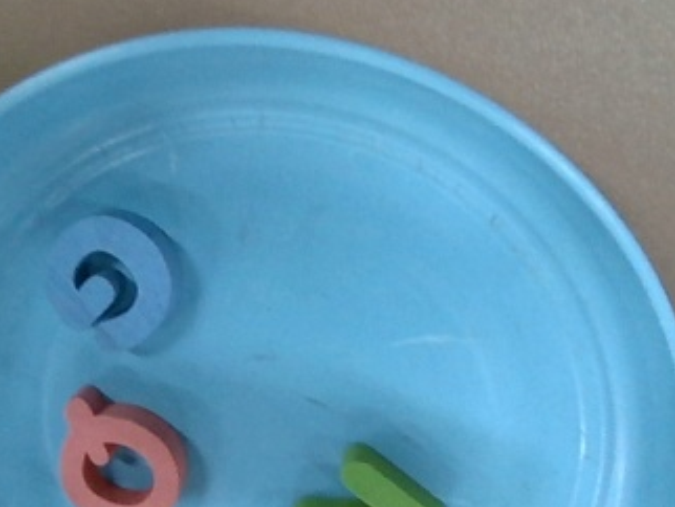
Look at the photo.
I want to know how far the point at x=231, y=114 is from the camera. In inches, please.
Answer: 7.0
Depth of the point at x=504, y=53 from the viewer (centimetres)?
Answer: 18.0
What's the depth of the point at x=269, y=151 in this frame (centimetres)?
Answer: 18.3
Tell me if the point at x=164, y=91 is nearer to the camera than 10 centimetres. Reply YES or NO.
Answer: NO.
